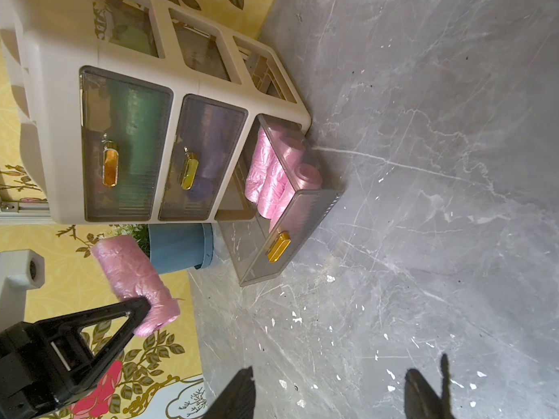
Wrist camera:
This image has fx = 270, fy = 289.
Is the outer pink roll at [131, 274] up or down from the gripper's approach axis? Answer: down
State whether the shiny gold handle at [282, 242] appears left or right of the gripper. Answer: left
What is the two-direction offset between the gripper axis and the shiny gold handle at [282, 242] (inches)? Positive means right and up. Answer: (-1.9, -2.8)
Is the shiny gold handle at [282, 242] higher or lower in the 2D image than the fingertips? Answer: higher
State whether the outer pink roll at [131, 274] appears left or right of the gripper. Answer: left
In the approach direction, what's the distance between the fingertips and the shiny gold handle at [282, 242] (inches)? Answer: 8.7
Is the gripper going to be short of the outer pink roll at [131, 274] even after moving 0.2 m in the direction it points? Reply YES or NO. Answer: NO
